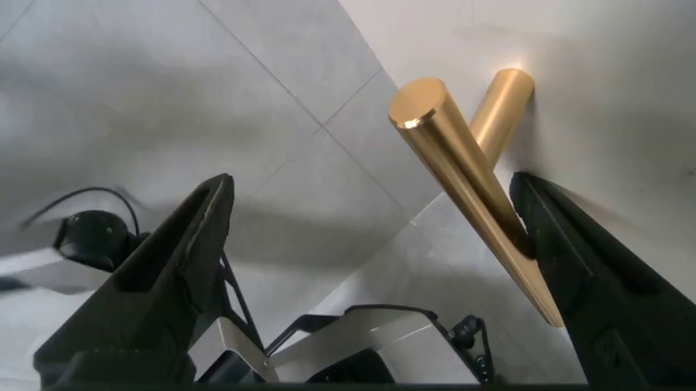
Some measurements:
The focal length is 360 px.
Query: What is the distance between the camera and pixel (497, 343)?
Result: 67.1 centimetres
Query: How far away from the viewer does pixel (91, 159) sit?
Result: 56.0 centimetres
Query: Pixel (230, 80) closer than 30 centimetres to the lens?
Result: no
